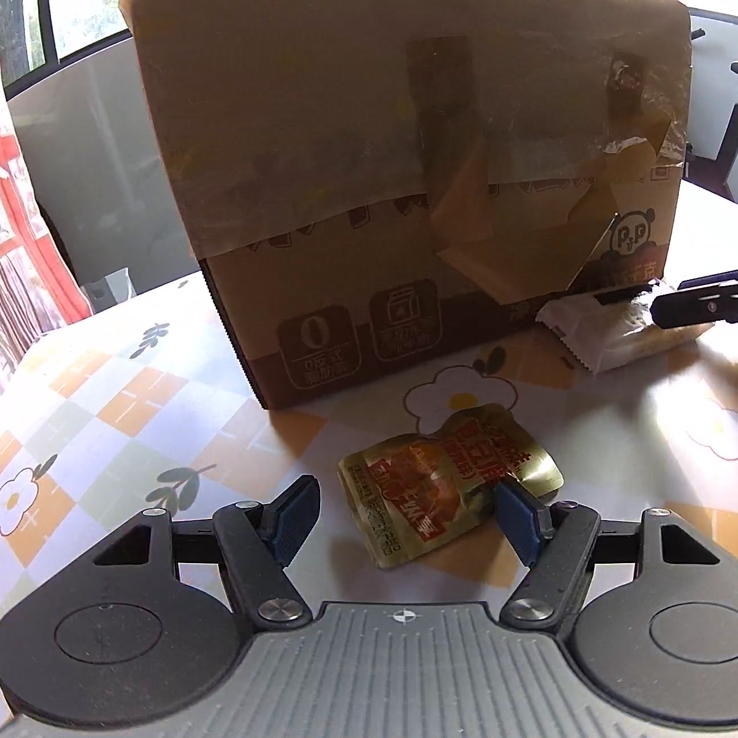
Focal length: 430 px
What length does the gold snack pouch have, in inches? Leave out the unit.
3.0
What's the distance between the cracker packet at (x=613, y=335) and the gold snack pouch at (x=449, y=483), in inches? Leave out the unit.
4.7
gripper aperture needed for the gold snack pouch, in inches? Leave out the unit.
1.6
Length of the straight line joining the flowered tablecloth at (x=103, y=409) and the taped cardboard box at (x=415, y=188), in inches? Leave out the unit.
9.8
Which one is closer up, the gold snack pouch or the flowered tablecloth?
gold snack pouch
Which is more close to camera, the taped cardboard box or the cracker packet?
taped cardboard box
